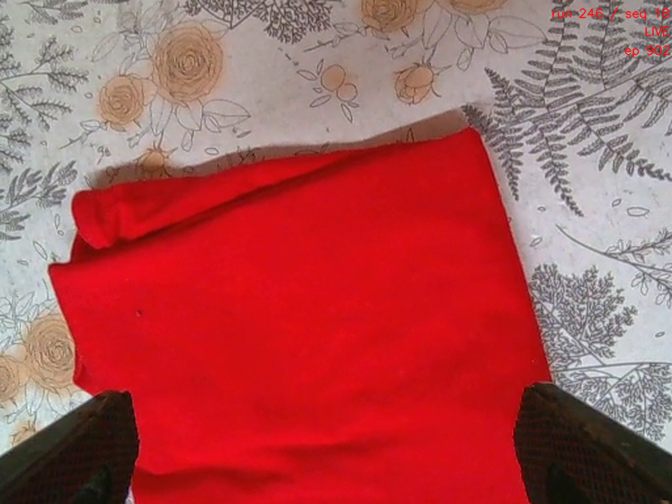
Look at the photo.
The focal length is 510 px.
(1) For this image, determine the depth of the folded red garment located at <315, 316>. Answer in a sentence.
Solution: The folded red garment located at <315, 316> is at a depth of 23.2 cm.
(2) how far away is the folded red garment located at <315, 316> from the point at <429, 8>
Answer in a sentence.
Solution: The point at <429, 8> and the folded red garment located at <315, 316> are 15.1 cm apart.
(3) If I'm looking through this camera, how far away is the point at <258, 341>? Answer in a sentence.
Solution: The picture puts the point at <258, 341> at a depth of 23.6 cm.
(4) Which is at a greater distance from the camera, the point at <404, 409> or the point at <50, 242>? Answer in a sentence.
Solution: Measured from the camera, the farther of the point at <404, 409> and the point at <50, 242> is the point at <50, 242>.
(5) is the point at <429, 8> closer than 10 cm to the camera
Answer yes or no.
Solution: No
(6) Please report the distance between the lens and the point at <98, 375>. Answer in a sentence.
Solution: Along the camera's viewing axis, the point at <98, 375> is 24.4 cm out.
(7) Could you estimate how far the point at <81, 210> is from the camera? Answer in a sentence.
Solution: The z-distance from the camera to the point at <81, 210> is 24.3 cm.
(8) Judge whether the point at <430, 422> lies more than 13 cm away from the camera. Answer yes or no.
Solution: Yes
